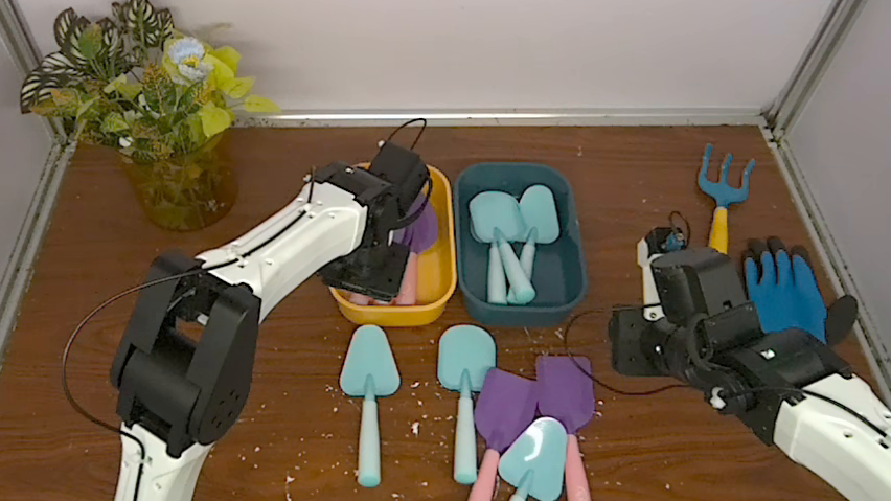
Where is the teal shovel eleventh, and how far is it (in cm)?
(538, 204), 108.9 cm
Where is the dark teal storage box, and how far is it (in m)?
(562, 276), 1.027 m
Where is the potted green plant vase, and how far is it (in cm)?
(168, 104), 99.0 cm
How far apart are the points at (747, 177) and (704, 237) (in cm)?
14.9
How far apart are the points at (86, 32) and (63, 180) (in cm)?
29.3
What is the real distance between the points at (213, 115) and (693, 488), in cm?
70.6
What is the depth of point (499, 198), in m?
1.107
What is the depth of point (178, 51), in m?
0.953
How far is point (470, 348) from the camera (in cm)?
95.1
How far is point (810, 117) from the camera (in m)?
1.197
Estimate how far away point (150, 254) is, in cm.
56.9
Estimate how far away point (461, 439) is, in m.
0.877
